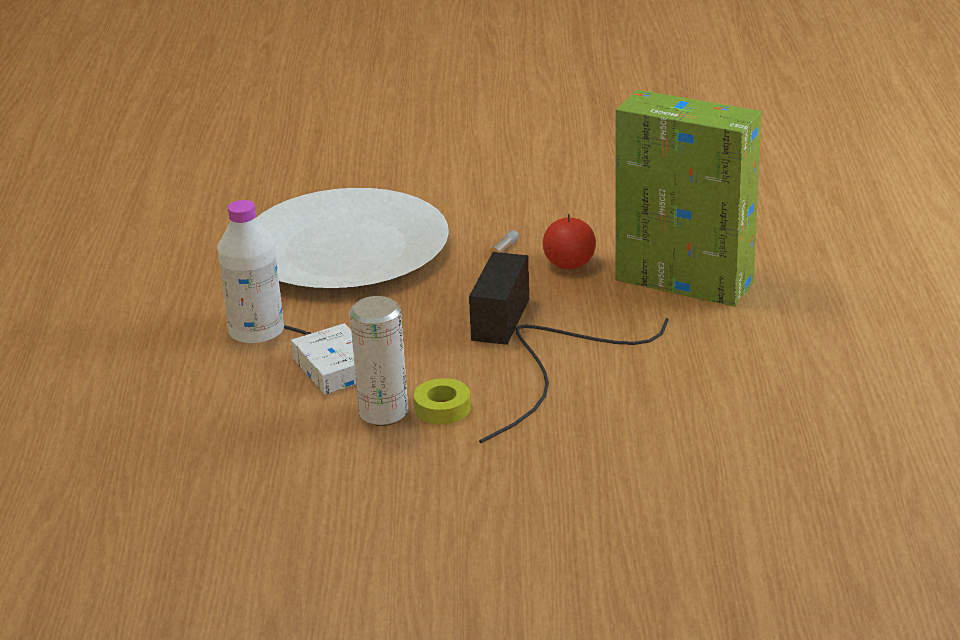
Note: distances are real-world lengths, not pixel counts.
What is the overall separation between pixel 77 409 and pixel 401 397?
1.186 ft

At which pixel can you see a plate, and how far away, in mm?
[352, 236], 2257 mm

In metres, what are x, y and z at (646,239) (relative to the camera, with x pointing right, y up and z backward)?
(0.195, 0.094, -2.094)

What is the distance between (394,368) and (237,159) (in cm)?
70.4

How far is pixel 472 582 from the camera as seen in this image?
5.501 feet

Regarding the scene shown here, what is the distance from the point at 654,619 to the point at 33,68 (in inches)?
61.98

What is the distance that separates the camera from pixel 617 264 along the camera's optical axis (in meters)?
2.13

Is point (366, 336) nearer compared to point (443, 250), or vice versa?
point (366, 336)

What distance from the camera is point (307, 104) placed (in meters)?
2.62

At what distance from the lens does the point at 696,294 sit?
2.10 meters

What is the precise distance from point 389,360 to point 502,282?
0.743ft

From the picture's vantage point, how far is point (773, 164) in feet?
7.84

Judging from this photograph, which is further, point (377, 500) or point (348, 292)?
point (348, 292)

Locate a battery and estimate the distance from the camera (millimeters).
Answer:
(505, 242), 2210 millimeters

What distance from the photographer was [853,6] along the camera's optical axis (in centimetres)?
285.5

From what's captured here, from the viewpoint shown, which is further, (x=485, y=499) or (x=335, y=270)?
(x=335, y=270)

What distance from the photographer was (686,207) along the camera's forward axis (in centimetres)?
204.6

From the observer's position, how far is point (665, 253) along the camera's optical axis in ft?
6.86

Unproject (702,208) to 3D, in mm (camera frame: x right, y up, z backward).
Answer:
(253, 127, -2037)
